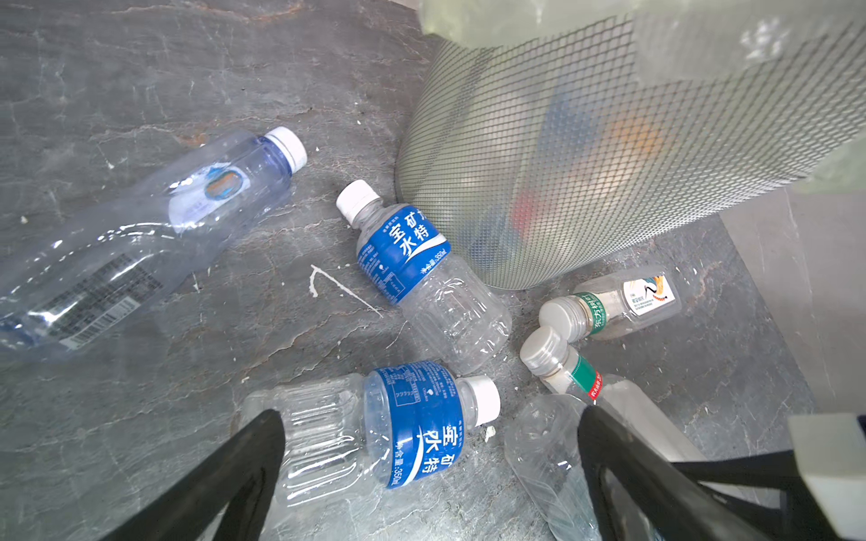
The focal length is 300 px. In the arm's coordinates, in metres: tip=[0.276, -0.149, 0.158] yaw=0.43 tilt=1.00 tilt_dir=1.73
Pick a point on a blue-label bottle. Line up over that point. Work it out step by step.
Blue-label bottle: pixel (415, 450)
Where the gripper would land: (368, 431)
Offset right in the picture ≈ 0.026 m
Offset up in the picture ≈ -0.010 m
Picture right, in the arm's axes = (cos(yaw), sin(yaw)) = (cos(0.43), sin(0.43)) = (0.909, 0.417)
Picture up, in the arm's axes = (-sin(yaw), cos(yaw)) = (-0.417, 0.909)
Move = offset right × picture right + offset up × picture up = 0.026 × (0.909, 0.417) + (-0.010) × (-0.417, 0.909) = (0.028, 0.002) m
Target = tip + move = (0.276, -0.149) + (0.028, 0.002) = (0.304, -0.147) m
Distance to move = √(0.028² + 0.002²) = 0.028 m
Lined up to begin with (within 0.02 m)? 0.028 ≥ 0.02, so no
